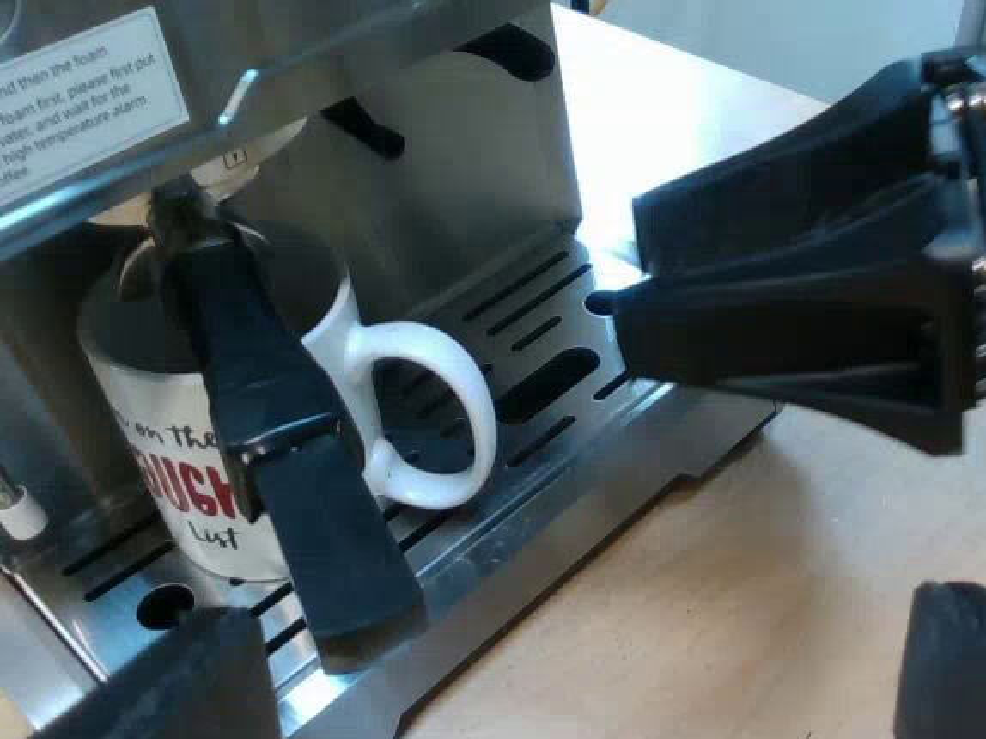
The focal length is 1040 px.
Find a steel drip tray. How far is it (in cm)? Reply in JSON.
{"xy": [593, 442], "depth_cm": 40.2}
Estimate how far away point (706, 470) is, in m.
0.449
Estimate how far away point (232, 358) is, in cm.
22.2
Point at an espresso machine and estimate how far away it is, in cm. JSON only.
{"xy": [421, 153], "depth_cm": 41.7}
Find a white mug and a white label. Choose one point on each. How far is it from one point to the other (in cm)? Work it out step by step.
White mug: pixel (139, 356), depth ≈ 30.0 cm
White label: pixel (97, 93), depth ≈ 20.3 cm
Difference in the image plane ≈ 5.3 cm
Depth difference = 30.0 − 20.3 = 9.7 cm
Straight-line distance = √(difference in the image plane² + depth difference²) = √(5.3² + 9.7²) = 11.1 cm
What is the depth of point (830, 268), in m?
0.204
